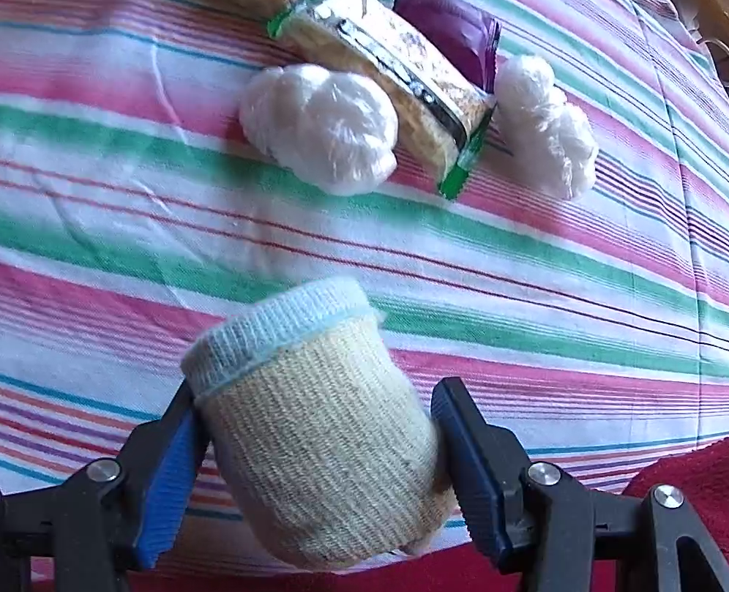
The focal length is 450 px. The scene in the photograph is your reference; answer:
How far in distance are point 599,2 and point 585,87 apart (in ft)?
0.65

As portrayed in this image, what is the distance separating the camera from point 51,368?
0.17m

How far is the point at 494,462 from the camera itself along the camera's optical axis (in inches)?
3.29

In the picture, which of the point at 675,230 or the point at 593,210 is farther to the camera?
the point at 675,230

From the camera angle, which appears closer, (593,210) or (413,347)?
(413,347)

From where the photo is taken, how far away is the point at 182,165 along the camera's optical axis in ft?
0.67

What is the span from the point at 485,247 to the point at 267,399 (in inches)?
7.98

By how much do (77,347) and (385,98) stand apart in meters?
0.19

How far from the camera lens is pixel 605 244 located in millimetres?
314

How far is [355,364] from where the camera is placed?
0.10 m

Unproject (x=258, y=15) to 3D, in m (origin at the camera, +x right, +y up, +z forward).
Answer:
(-0.062, 0.171, 0.231)

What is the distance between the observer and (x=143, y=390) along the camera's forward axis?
0.18 metres

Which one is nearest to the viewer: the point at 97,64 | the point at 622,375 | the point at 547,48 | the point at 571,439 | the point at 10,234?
the point at 10,234

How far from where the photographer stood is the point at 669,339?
1.085 feet

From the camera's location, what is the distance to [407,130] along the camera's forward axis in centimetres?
24.0

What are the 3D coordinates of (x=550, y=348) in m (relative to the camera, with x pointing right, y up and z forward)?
(0.119, -0.035, 0.271)

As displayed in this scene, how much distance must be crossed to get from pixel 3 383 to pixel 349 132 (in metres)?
0.20

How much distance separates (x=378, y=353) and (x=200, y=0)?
0.822ft

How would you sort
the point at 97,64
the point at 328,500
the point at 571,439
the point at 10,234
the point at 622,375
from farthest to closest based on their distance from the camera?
1. the point at 622,375
2. the point at 571,439
3. the point at 97,64
4. the point at 10,234
5. the point at 328,500

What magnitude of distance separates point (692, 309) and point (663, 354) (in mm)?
83

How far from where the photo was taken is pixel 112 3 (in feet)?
0.66

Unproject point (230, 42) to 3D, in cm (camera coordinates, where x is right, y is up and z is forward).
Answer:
(-7.7, 14.9, 22.7)

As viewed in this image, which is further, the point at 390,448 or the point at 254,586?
the point at 254,586
